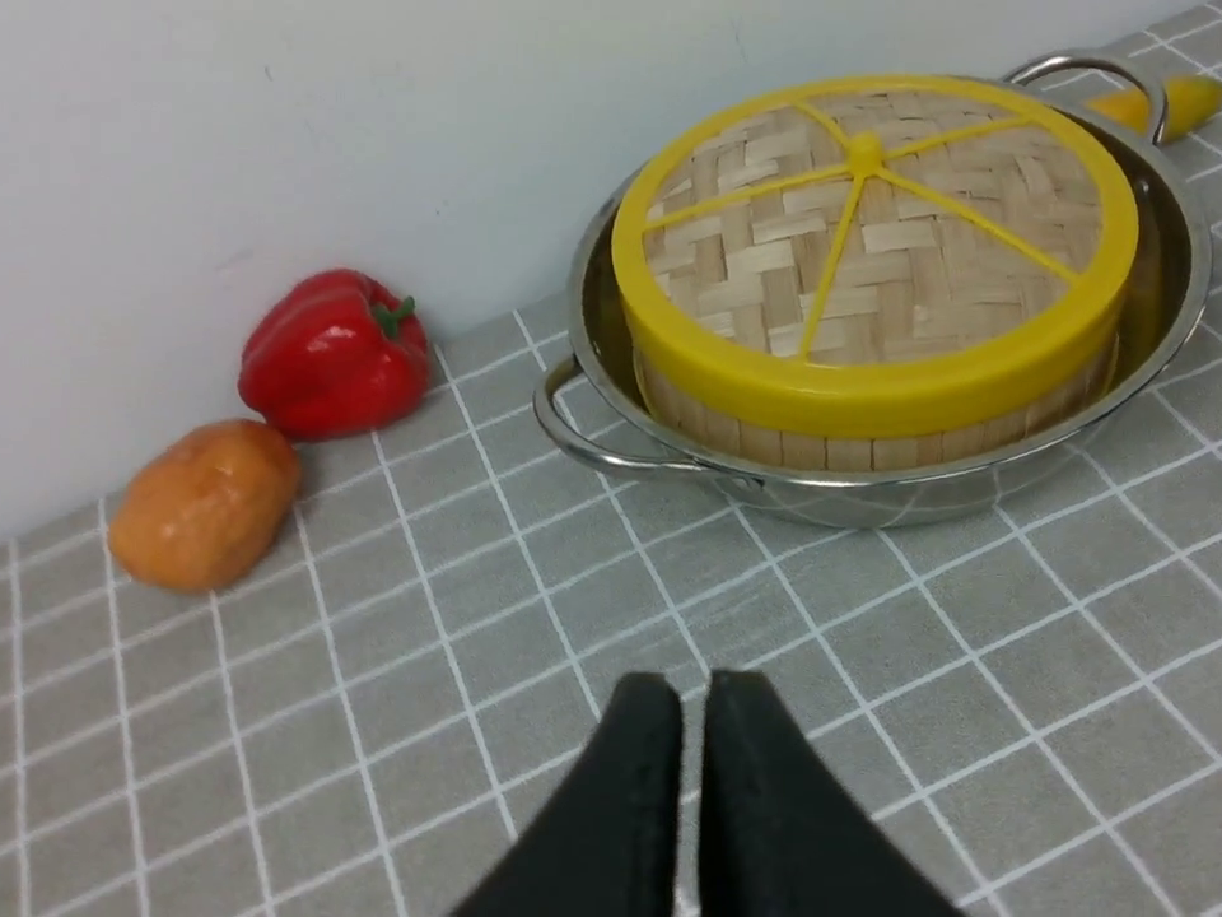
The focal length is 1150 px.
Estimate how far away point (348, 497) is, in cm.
56.9
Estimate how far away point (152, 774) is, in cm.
48.4
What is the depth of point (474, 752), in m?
0.46
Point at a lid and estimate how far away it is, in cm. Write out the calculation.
Pixel: (872, 240)
Opposite edges: (612, 257), (1133, 257)
Size in pixels = 1133 - 612 = 521 px
Actual size ~ 21.1 cm
Distance from the camera = focal length * actual size / size in pixels = 1150 * 21.1 / 521 = 46.6 cm
